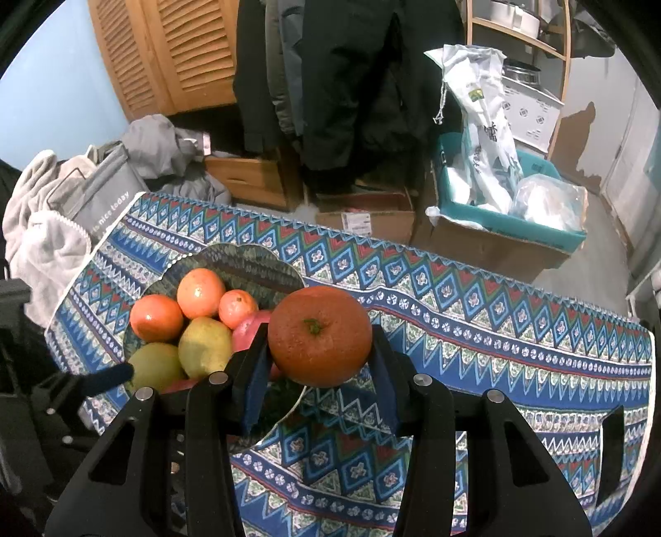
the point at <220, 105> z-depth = 23.9 in.
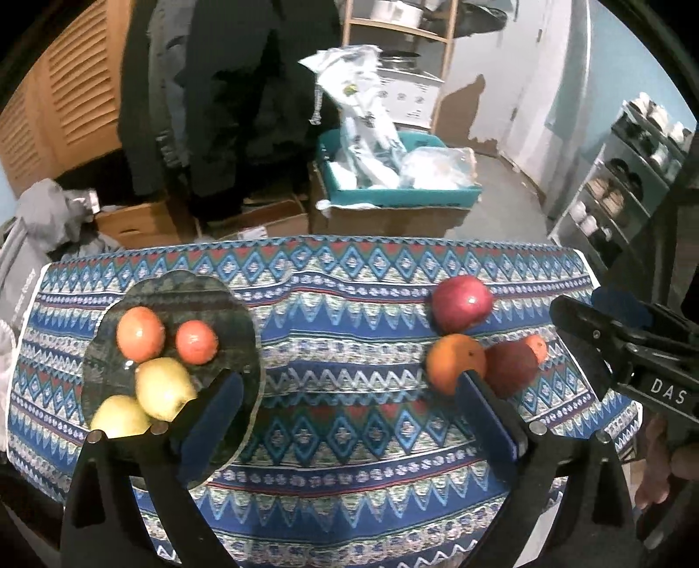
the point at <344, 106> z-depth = 16.4 in.
